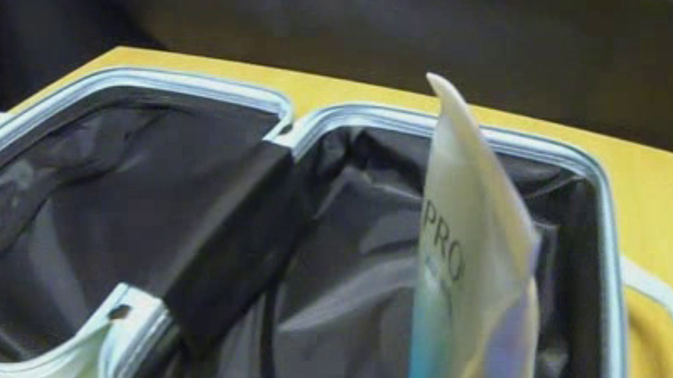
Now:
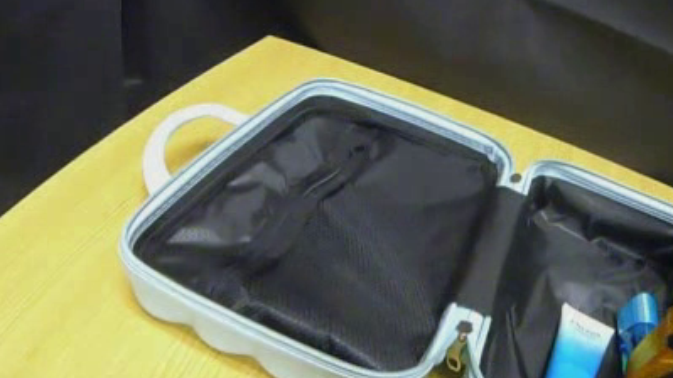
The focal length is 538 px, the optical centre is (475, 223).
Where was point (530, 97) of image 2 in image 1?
[378, 53]
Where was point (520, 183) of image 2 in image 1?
[291, 134]
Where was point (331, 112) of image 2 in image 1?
[124, 102]
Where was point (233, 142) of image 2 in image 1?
out of view
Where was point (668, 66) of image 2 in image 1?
out of view
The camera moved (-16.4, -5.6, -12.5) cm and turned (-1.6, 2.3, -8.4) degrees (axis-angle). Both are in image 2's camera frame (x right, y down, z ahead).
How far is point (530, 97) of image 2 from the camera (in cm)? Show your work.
In image 1: (378, 53)
Lens distortion: too large to triangulate
Depth by eye ≈ 65.5 cm
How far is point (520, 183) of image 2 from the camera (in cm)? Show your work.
In image 1: (291, 134)
Lens distortion: too large to triangulate
Depth by eye ≈ 46.7 cm
